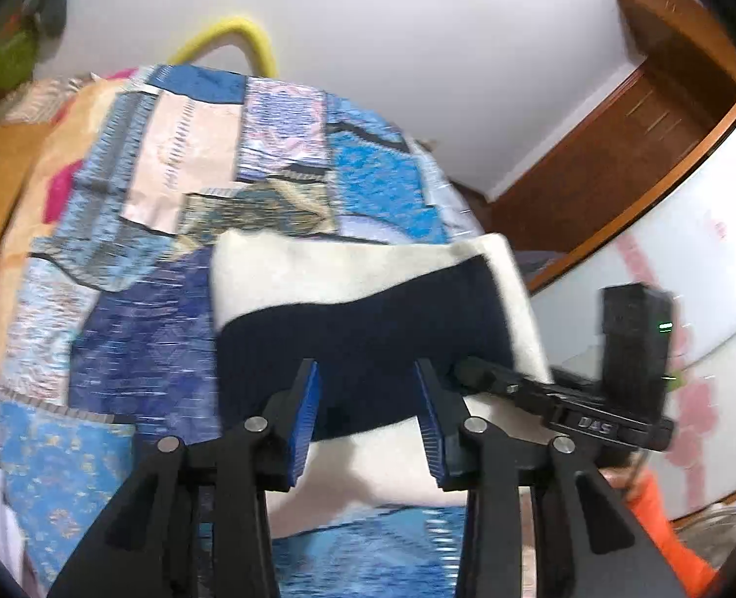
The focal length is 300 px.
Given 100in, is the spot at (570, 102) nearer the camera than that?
yes
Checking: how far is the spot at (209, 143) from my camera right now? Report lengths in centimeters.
around 39cm
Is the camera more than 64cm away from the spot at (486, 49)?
yes
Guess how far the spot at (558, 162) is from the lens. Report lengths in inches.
around 70in
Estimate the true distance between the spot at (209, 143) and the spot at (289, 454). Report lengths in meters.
around 0.49m
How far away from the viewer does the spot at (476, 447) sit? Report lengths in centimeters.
around 7cm
